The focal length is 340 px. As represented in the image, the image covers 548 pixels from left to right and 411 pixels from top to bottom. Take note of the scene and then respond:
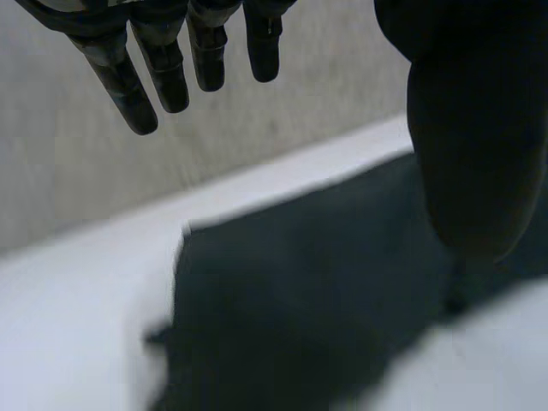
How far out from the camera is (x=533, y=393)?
0.28 meters

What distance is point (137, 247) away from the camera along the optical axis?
50.2 cm

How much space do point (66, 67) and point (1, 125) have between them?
132 millimetres

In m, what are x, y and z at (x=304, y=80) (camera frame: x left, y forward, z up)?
(-0.065, 0.737, 0.280)

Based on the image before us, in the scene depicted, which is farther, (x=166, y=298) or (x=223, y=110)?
(x=223, y=110)

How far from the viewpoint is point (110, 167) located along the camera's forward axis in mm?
593

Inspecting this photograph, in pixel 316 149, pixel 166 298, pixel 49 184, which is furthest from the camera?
pixel 316 149

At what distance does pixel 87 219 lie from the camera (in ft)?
1.95

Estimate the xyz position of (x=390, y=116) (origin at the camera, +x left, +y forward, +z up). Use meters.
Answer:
(-0.304, 0.885, 0.242)

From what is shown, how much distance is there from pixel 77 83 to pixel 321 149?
48.3cm

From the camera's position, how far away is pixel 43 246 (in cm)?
56.3

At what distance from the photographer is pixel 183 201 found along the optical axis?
2.061 feet

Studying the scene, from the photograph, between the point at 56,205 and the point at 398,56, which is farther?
the point at 398,56

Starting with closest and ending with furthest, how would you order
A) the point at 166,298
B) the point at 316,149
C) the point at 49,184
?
the point at 166,298 < the point at 49,184 < the point at 316,149

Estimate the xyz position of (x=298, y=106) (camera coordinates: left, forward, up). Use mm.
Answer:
(-52, 745, 226)

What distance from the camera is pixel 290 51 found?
0.71 meters

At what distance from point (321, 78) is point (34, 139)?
1.867ft

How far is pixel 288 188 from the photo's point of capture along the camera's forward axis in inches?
23.11

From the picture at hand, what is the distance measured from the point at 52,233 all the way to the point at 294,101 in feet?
1.75

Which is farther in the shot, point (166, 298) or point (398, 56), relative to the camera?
point (398, 56)

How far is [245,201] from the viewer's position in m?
0.57

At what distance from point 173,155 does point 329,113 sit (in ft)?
1.23

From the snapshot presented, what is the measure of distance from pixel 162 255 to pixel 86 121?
27.7 cm
